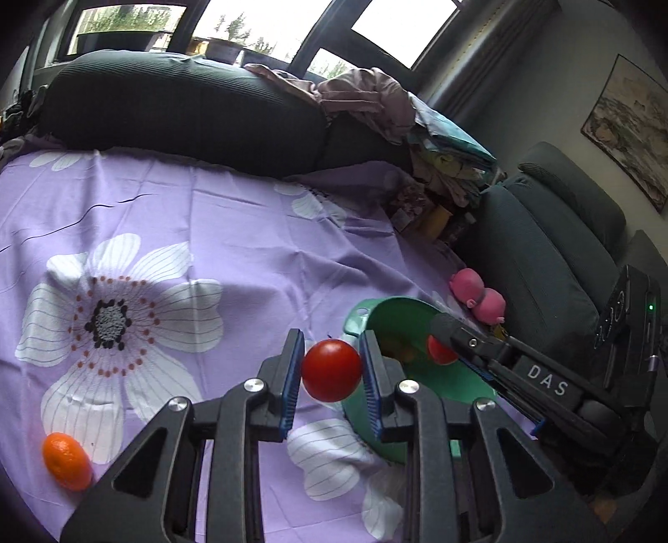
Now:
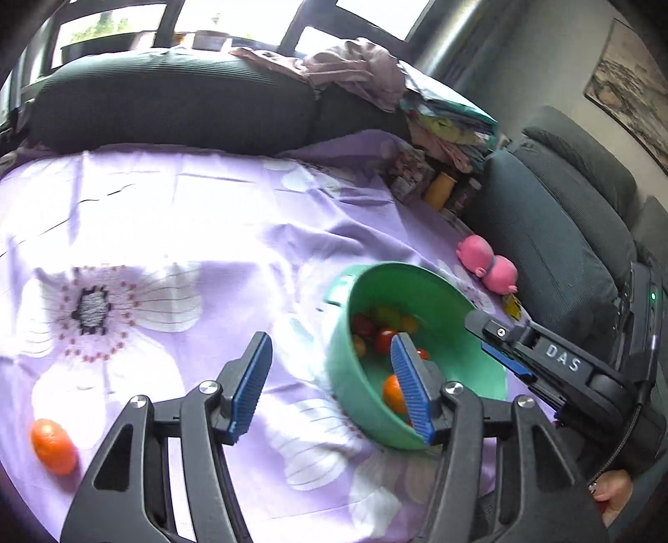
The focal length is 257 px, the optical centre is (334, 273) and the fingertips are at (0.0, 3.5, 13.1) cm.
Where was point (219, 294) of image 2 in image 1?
[239, 317]
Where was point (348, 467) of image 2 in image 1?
[361, 479]
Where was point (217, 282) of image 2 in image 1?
[237, 306]
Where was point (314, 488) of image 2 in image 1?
[331, 498]
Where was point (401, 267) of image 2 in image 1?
[404, 300]
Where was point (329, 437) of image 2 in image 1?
[345, 453]
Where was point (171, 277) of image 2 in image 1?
[193, 298]
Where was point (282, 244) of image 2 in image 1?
[295, 272]
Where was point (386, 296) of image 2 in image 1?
[389, 327]
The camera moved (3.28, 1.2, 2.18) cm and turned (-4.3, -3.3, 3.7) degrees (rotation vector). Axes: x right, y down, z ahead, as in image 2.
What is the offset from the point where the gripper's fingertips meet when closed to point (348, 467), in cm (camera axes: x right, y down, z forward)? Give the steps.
Same point in image 1: (361, 479)
Lens distortion: too large to triangulate
Depth by eye ≈ 15.3 cm
Right of the camera ≈ 1.1 cm
Down from the camera ≈ 14.7 cm
Offset = (right, down, depth) - fingertips = (1.1, 14.7, 15.3) - (0.0, 3.5, 13.1) = (1.1, 11.2, 2.2) cm
Between the fingers? no
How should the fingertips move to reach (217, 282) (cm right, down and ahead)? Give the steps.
Same point in image 1: (237, 306)
Lens distortion: too large to triangulate
Depth by eye ≈ 23.1 cm
Right of the camera ≈ -11.4 cm
Down from the camera ≈ 0.9 cm
Offset = (right, down, depth) - fingertips = (-11.4, 0.9, 23.1) - (0.0, 3.5, 13.1) = (-11.4, -2.6, 10.0) cm
Between the fingers? no
